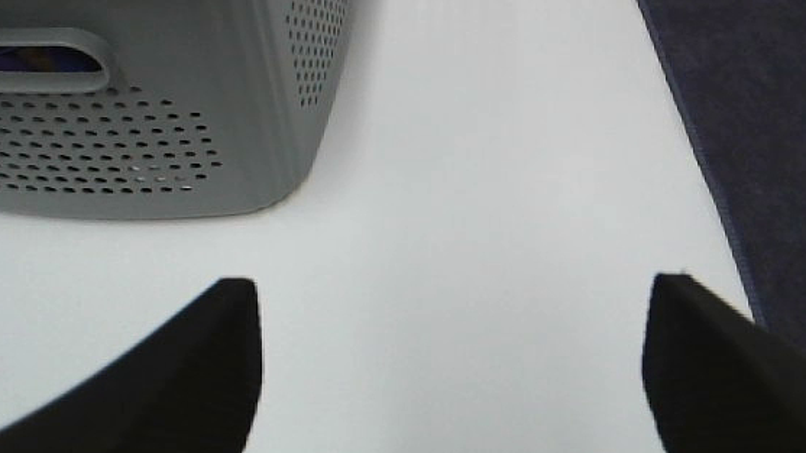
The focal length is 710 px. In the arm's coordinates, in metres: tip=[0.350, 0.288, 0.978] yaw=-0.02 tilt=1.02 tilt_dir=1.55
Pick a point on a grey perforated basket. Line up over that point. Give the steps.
Grey perforated basket: pixel (222, 86)
Going straight down, the gripper lands: below the image
Offset right in the image ~ -0.104 m
Offset up in the image ~ 0.175 m
Image right, in the arm's axes = (cos(yaw), sin(yaw)) = (cos(-0.02), sin(-0.02)) = (1.000, -0.020)
Image up, in the arm's axes = (-sin(yaw), cos(yaw)) = (0.020, 1.000)
Move = offset right * image right + offset up * image up = -0.104 * (1.000, -0.020) + 0.175 * (0.020, 1.000) = (-0.100, 0.177) m
Goal = tip + move = (0.350, 0.288) + (-0.100, 0.177) = (0.250, 0.465) m
Distance to move = sqrt((-0.100)**2 + 0.177**2) = 0.203 m
Lined up to begin with (within 0.02 m)? 0.203 >= 0.02, so no
